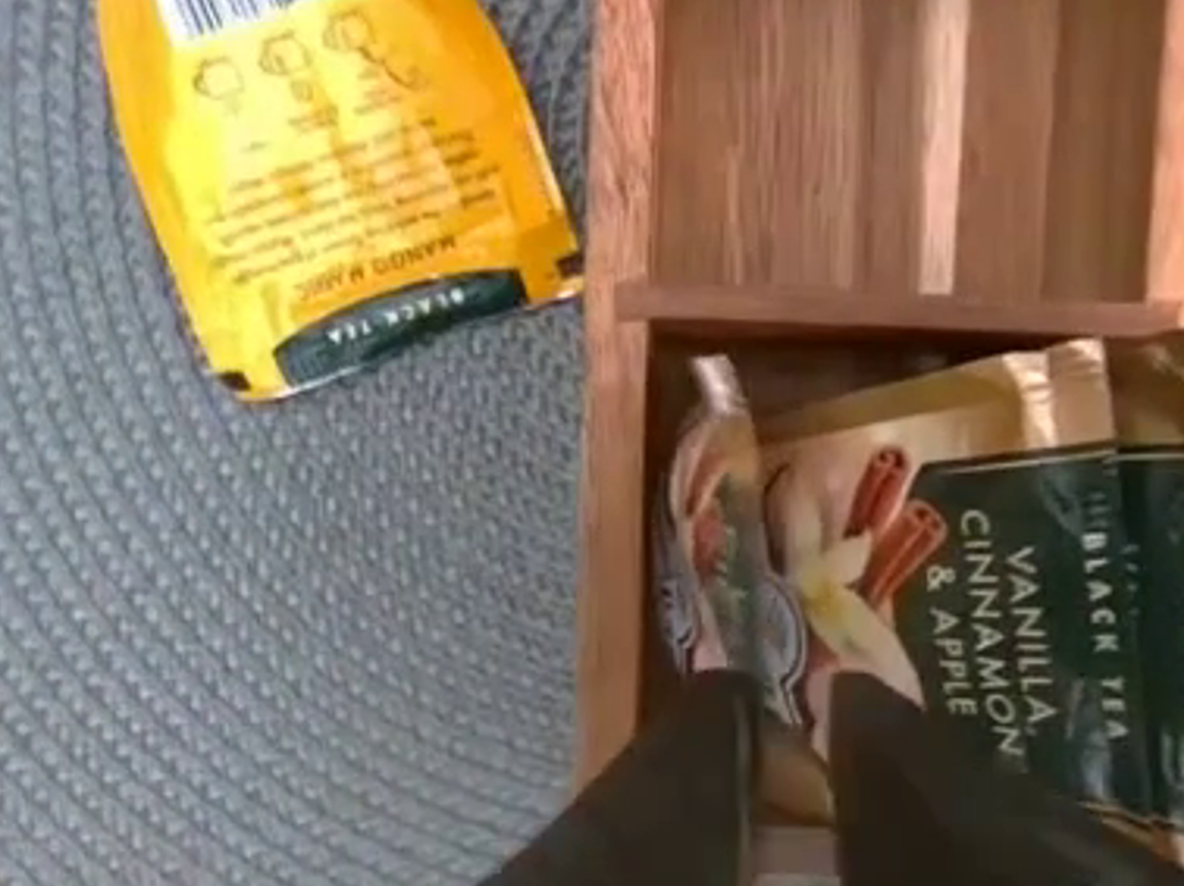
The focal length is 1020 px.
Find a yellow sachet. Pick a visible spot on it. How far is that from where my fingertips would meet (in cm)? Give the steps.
Where the fingertips would meet: at (791, 715), depth ≈ 10.9 cm
Yellow sachet: at (330, 133), depth ≈ 15.6 cm
Ahead = object depth − fingertip depth = 15.6 − 10.9 = 4.7 cm
Right of the fingertips ≈ -6.7 cm
Down from the fingertips ≈ -8.2 cm
Total distance = √(ahead² + right² + down²) = √(4.7² + (-6.7)² + (-8.2)²) = 11.6 cm
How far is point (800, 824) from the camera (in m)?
0.14
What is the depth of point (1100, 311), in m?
0.13
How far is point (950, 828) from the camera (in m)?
0.07
